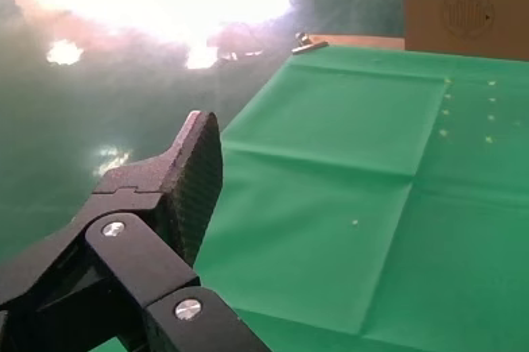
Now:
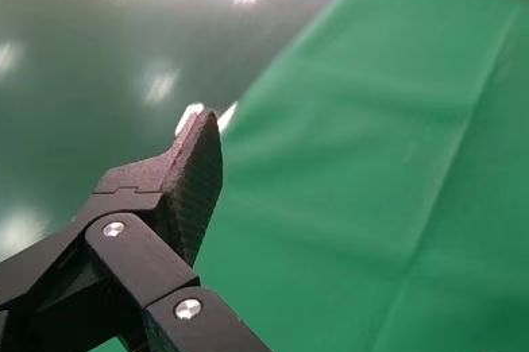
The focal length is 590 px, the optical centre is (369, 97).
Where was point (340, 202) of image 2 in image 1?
[289, 276]
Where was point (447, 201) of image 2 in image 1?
[394, 266]
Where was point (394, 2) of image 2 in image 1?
[337, 69]
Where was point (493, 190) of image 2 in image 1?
[438, 252]
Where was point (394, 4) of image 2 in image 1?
[337, 72]
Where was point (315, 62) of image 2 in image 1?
[260, 134]
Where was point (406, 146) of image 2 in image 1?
[353, 213]
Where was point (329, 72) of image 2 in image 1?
[275, 143]
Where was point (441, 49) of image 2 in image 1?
[384, 113]
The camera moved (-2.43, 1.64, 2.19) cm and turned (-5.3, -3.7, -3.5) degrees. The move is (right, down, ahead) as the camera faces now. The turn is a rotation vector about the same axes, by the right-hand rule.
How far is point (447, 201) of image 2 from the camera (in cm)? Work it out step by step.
Same point in image 1: (394, 266)
Lens distortion: small
With the camera's turn undone = (394, 266) rotated by (5.3, 3.7, 3.5) degrees = (423, 211)
Disparity in x = 423 - 447 = -24 px
Pixels from centre = 423 - 369 = 54 px
Depth = (focal length * move right - pixels from centre * move ahead) / disparity = (590 * (-2.43) - 54 * 2.19) / (-24) = (-1433.7 - 118.26) / (-24) = -1551.96 / (-24) = 64.7 cm
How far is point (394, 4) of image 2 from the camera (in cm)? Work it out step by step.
Same point in image 1: (337, 72)
Lens distortion: small
With the camera's turn undone = (337, 72) rotated by (5.3, 3.7, 3.5) degrees = (378, 16)
Disparity in x = 378 - 394 = -16 px
Pixels from centre = 378 - 369 = 9 px
Depth = (focal length * move right - pixels from centre * move ahead) / disparity = (590 * (-2.43) - 9 * 2.19) / (-16) = (-1433.7 - 19.71) / (-16) = -1453.41 / (-16) = 90.8 cm
